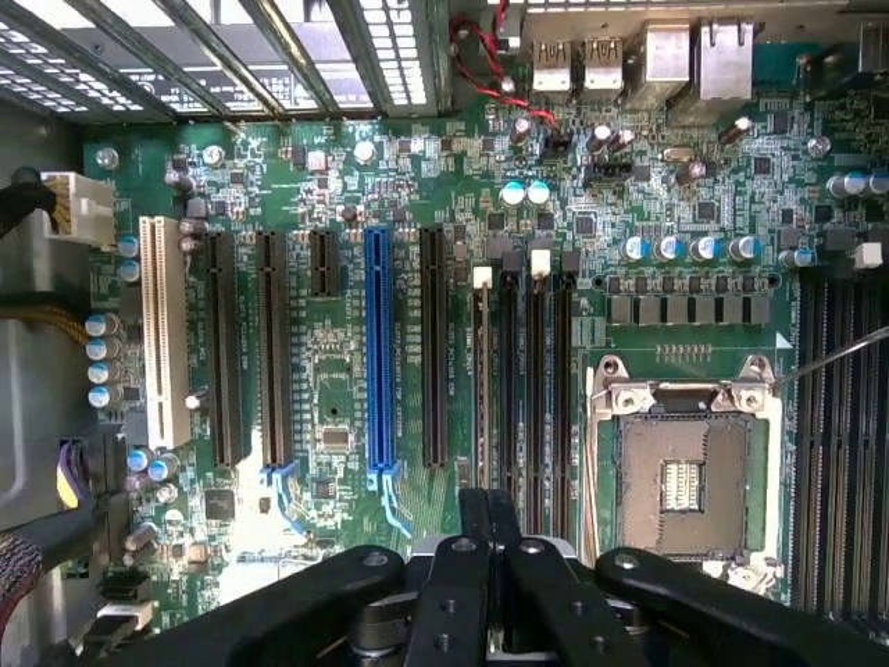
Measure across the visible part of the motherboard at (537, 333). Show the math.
Physical size ≈ 27.0 cm
Edges: (91, 353), (797, 322)
Size in pixels = √((797 − 91)² + (353 − 322)²) = 707 px
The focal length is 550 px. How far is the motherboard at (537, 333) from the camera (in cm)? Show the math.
Distance = focal length × physical size / size in pixels = 550 × 27.0 / 707 = 21.0 cm
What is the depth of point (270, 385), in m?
0.210
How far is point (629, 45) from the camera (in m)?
0.186
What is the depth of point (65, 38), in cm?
14.4
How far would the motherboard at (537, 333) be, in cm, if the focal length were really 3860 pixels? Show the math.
Distance = focal length × physical size / size in pixels = 3860 × 27.0 / 707 = 147.4 cm
